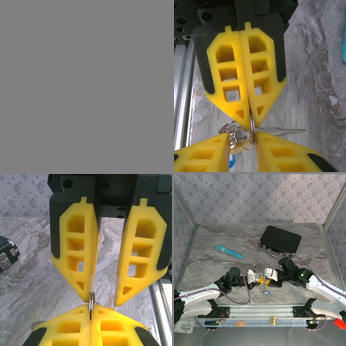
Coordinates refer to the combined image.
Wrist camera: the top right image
L/R offset to the keys seen at (276, 131) from the tips (metres)? No need to be exact. Leave out the unit. Positive means left.
-0.07

How far in front of the end effector tip, along its axis, is the keys seen at (276, 131) (metres)? No need to be exact. Leave out the unit.
0.13

